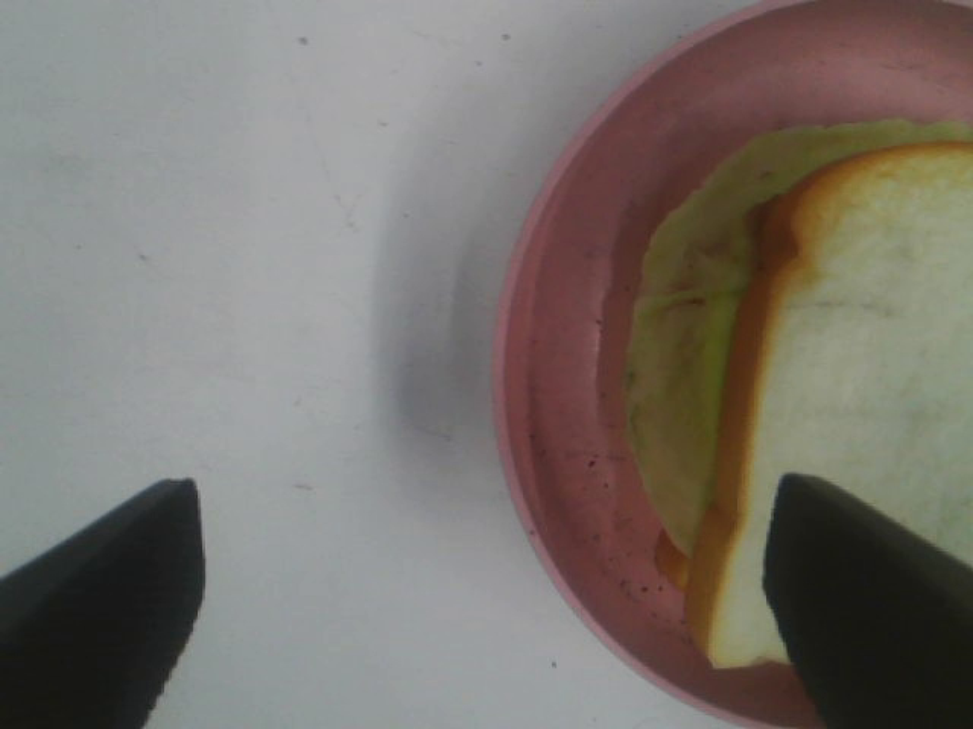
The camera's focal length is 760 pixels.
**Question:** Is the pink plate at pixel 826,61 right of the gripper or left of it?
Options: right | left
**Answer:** right

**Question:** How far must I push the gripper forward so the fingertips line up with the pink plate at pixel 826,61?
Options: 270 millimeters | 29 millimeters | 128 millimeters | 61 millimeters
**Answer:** 128 millimeters

